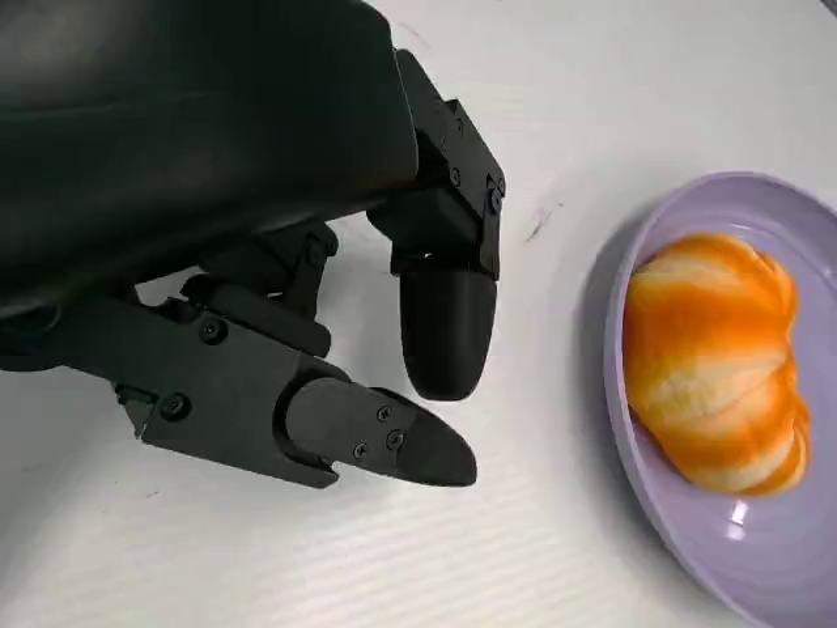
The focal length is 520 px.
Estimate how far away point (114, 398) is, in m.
0.15
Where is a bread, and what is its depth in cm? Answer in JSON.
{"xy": [710, 308], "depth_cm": 17.9}
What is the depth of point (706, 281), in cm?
18.3
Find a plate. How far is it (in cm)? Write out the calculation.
Location: (763, 552)
Endpoints: (720, 174), (720, 598)
Apparent size = 598 - 174 = 424 px
Real size ~ 16.8 cm
Distance from the camera = focal length * real size / apparent size = 520 * 16.8 / 424 = 20.6 cm
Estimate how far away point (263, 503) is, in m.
0.16
